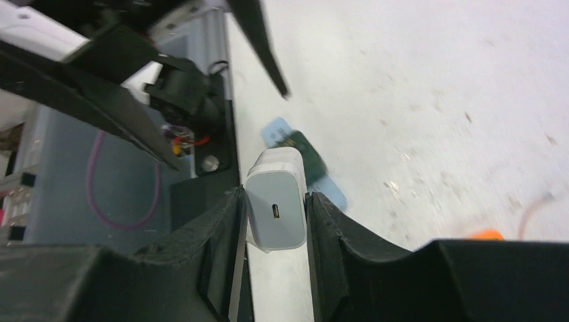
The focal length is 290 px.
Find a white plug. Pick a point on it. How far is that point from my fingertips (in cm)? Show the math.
Where the fingertips would meet: at (276, 196), depth: about 14.9 cm
White plug: at (275, 181), depth: about 13.4 cm
Forward = object depth - fingertip depth = 13.4 - 14.9 = -1.5 cm
Right of the fingertips: about 0.0 cm
Down from the fingertips: about -0.9 cm
Straight-line distance = sqrt(forward^2 + right^2 + down^2) = sqrt((-1.5)^2 + 0.0^2 + (-0.9)^2) = 1.7 cm
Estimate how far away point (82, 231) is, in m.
0.556
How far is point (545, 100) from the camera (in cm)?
37.1
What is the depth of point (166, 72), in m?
0.410
